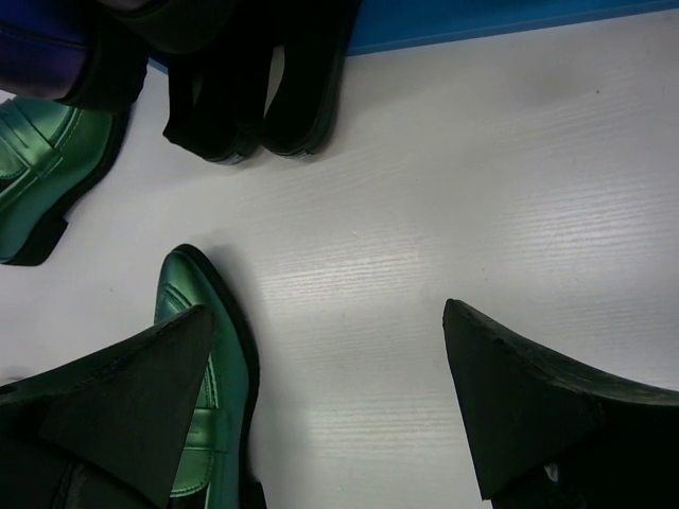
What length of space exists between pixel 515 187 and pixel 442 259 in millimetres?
73

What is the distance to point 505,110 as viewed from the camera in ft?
1.008

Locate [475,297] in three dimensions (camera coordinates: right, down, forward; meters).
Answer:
(0.099, 0.030, 0.309)

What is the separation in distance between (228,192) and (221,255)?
0.060m

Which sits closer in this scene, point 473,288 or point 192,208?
point 473,288

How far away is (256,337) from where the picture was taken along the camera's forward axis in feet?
1.239

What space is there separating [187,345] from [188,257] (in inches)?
9.87

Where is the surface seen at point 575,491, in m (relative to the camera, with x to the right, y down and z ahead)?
(0.040, 0.040, 0.070)

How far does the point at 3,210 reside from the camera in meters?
0.411

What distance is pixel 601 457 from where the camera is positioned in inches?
2.38

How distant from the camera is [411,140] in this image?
33.3 cm

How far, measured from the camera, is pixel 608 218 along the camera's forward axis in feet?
0.917

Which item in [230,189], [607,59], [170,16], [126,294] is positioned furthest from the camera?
[126,294]

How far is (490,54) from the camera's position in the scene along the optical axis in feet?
1.028

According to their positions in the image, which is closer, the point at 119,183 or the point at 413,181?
the point at 413,181

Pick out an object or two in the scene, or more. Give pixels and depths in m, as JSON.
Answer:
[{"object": "table", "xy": [329, 308], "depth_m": 0.352}]

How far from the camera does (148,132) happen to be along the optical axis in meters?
0.437

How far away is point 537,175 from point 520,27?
110 millimetres
